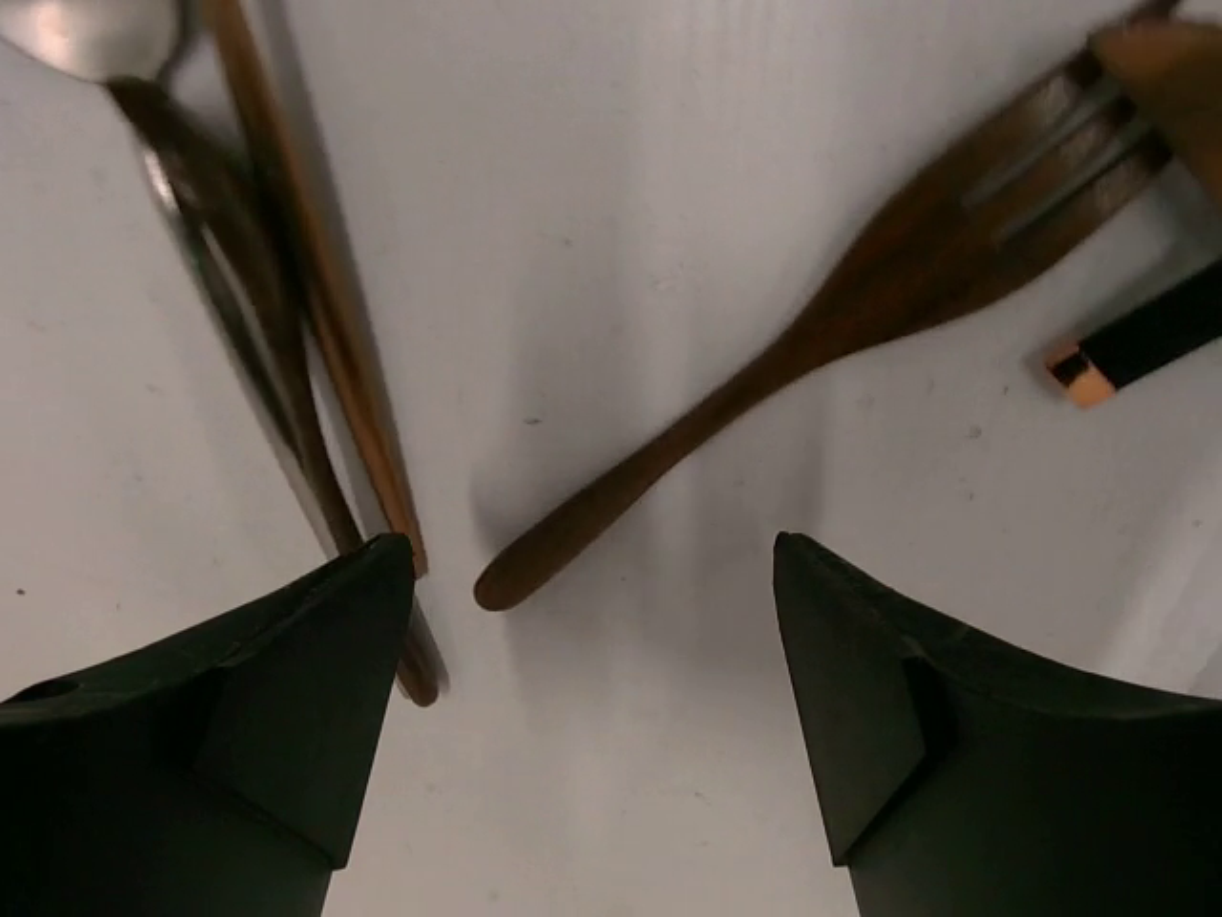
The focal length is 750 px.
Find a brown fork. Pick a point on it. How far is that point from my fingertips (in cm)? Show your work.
Where the fingertips would meet: pixel (587, 550), depth ≈ 14.9 cm
Brown fork: pixel (995, 211), depth ≈ 11.1 cm
Forward = object depth - fingertip depth = 11.1 - 14.9 = -3.8 cm
Right of the fingertips ≈ 6.2 cm
Down from the fingertips ≈ -5.5 cm
Total distance = √(forward² + right² + down²) = √((-3.8)² + 6.2² + (-5.5)²) = 9.1 cm
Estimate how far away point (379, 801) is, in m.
0.261
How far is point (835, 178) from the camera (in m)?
0.118
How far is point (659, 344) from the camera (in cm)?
14.1
